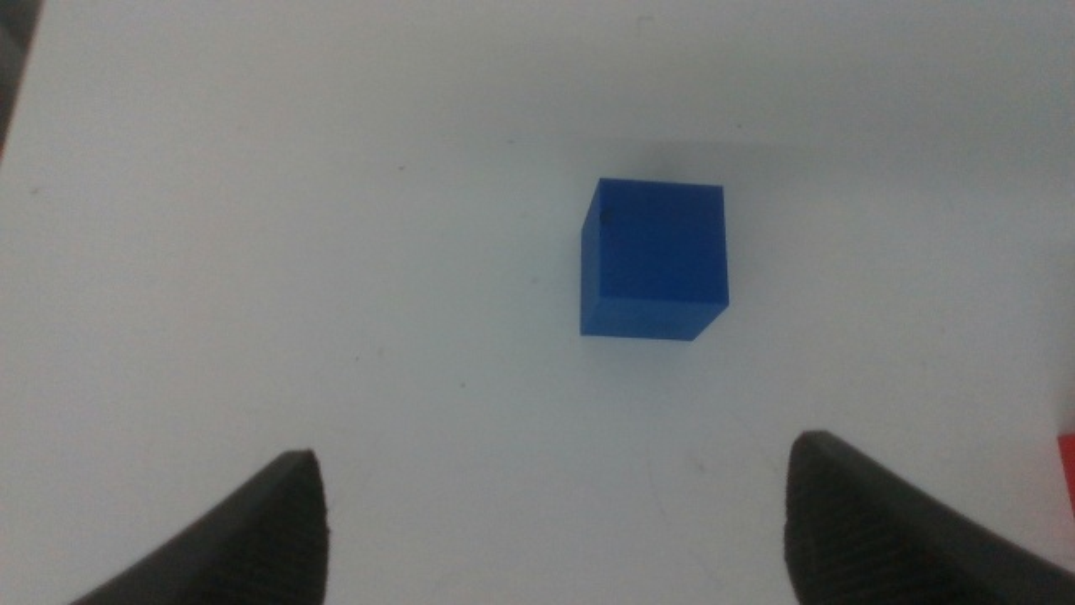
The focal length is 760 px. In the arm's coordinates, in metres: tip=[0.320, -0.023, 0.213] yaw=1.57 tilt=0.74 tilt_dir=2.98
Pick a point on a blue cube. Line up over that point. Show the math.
Blue cube: at (655, 252)
Going straight down, the gripper lands at: (488, 558)
Error right in the picture ~ 0.062 m
Error up in the picture ~ 0.108 m
Picture right, in the arm's axes = (cos(yaw), sin(yaw)) = (cos(1.57), sin(1.57)) = (0.001, 1.000)
Picture up, in the arm's axes = (-sin(yaw), cos(yaw)) = (-1.000, 0.001)
Move = error right * picture right + error up * picture up = 0.062 * (0.001, 1.000) + 0.108 * (-1.000, 0.001) = (-0.108, 0.062) m
Goal = tip + move = (0.320, -0.023) + (-0.108, 0.062) = (0.212, 0.039) m
Distance to move = sqrt((-0.108)**2 + 0.062**2) = 0.125 m
Lined up to begin with (within 0.02 m)? 0.125 >= 0.02, so no
